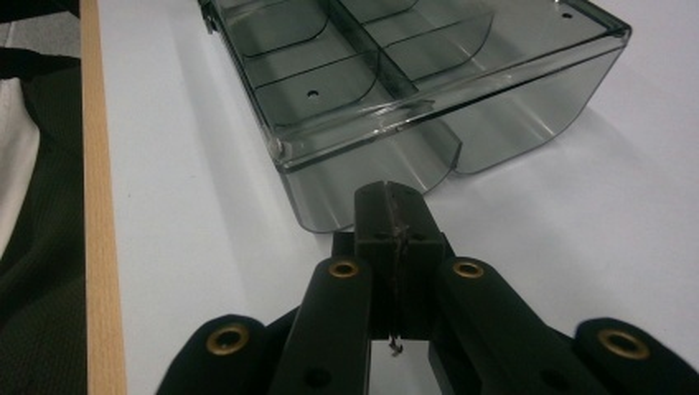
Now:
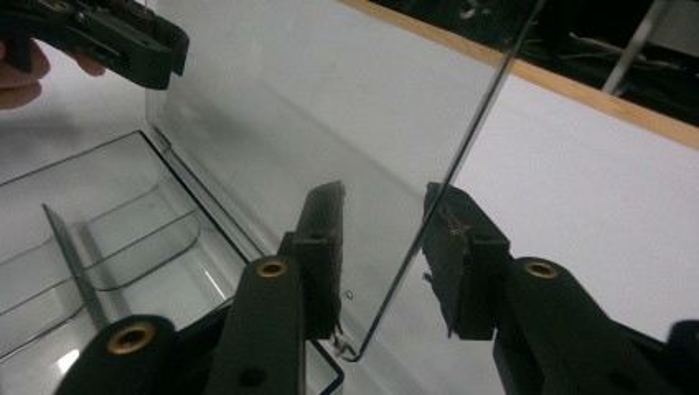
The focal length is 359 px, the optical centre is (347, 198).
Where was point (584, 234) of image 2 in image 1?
out of view
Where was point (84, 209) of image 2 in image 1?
out of view
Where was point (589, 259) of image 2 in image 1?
out of view
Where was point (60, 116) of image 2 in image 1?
out of view
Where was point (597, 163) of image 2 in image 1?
out of view
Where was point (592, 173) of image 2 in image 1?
out of view
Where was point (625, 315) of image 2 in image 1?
out of view
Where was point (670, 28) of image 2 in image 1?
out of view
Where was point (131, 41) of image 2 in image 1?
out of view
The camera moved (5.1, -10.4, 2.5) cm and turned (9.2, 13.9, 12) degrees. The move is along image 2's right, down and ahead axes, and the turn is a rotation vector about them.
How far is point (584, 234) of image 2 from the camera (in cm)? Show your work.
In image 1: out of view, so can't triangulate
Estimated depth ≈ 21.4 cm
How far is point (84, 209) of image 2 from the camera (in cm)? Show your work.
In image 1: out of view, so can't triangulate
Estimated depth ≈ 21.0 cm
